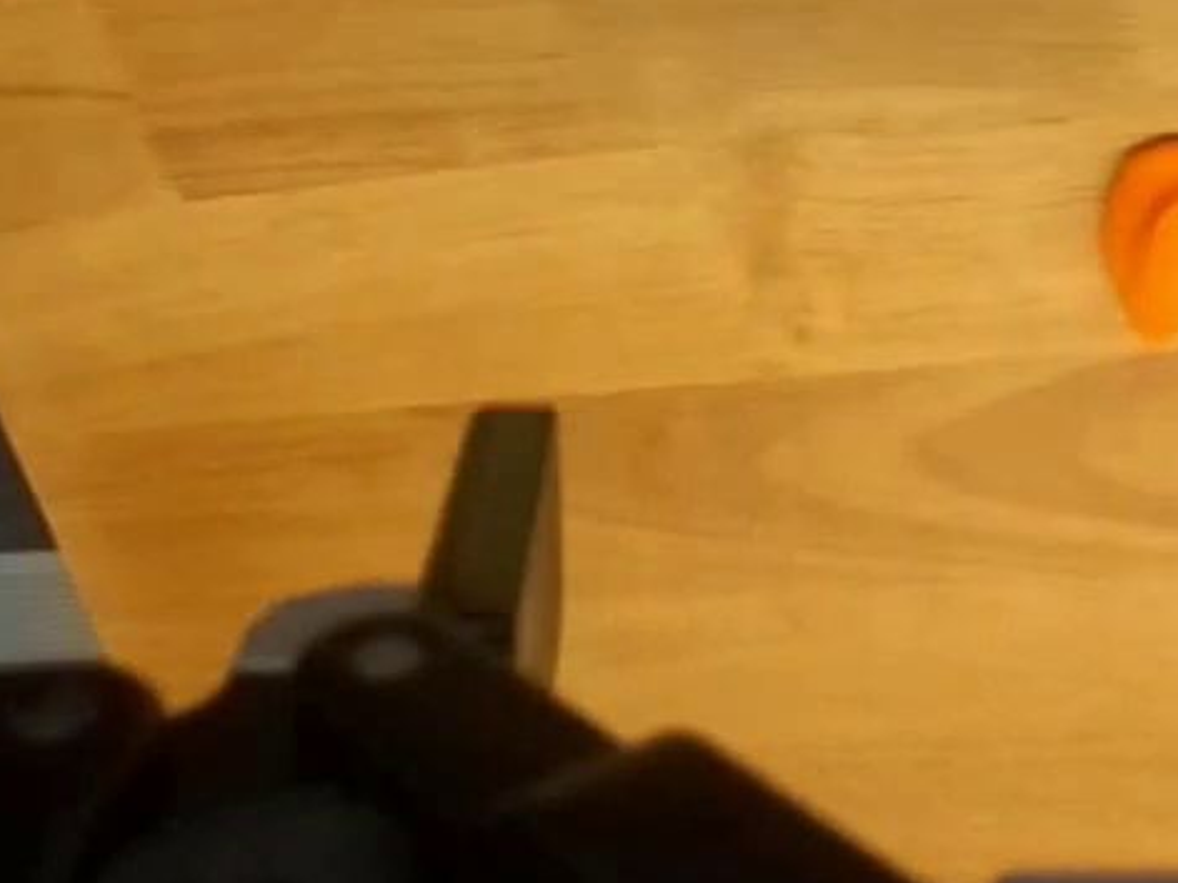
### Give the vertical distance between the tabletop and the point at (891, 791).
0 millimeters

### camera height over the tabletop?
448 millimeters

